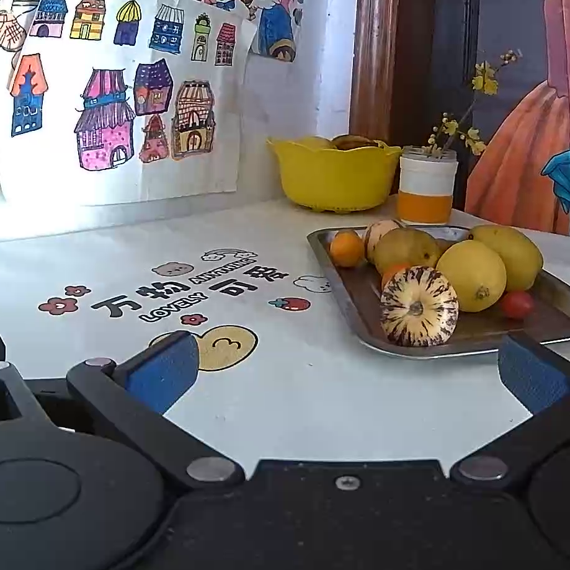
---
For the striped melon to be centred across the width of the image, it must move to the left.
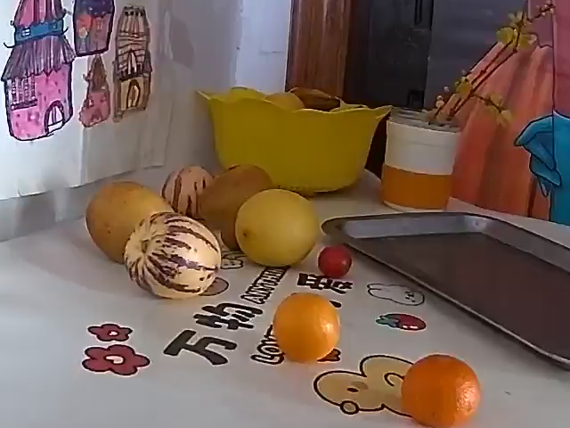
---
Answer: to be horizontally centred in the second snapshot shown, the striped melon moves right.
